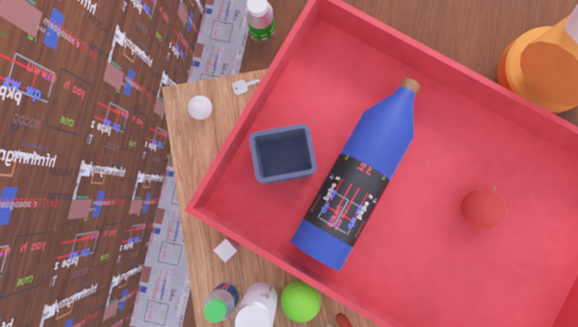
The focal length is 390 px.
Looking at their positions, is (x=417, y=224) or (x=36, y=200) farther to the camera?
(x=36, y=200)

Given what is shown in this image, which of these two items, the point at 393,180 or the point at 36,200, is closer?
the point at 393,180

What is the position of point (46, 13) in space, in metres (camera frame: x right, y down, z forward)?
(-0.397, -0.246, 0.644)

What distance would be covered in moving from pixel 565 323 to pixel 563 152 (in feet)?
0.890

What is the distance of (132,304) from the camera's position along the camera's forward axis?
1310mm

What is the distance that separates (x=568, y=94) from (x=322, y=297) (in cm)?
47.3

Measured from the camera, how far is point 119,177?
102.4cm

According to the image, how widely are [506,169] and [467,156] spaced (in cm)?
6.8

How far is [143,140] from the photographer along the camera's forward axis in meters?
1.132

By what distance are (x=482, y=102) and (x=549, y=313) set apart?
355 mm

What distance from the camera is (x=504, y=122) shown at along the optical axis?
664mm

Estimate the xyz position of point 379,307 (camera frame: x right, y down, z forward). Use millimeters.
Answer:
(146, 233, 640)

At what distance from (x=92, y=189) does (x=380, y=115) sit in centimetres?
68.0

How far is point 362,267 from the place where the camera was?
646mm

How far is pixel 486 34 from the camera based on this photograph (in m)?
0.682

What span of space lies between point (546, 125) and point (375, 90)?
10.54 inches

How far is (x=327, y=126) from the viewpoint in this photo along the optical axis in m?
0.669

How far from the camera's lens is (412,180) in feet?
2.158

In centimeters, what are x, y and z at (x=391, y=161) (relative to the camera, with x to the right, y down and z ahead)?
(15.1, -0.3, 58.2)

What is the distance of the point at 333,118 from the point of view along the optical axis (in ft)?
2.197
